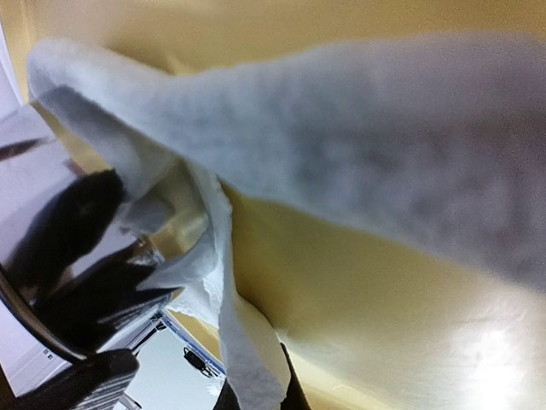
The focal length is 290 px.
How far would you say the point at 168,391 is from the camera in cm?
76.1

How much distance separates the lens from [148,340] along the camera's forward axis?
2.430 ft

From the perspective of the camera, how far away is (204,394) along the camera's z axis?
0.832 metres

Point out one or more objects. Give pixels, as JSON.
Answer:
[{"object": "board", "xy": [385, 298]}, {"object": "dough strip", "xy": [358, 145]}]

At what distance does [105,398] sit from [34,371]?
1.432 feet

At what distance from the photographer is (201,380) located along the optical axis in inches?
33.12

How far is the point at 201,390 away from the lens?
83.2 cm

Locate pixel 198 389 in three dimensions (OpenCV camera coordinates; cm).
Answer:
(-22.7, 60.5, 82.6)

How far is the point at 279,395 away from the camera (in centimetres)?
6.2

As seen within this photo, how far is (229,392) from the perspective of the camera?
0.210ft

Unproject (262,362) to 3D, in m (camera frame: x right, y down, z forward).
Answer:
(-0.001, 0.039, 0.066)

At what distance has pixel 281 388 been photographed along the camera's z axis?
6.3 centimetres
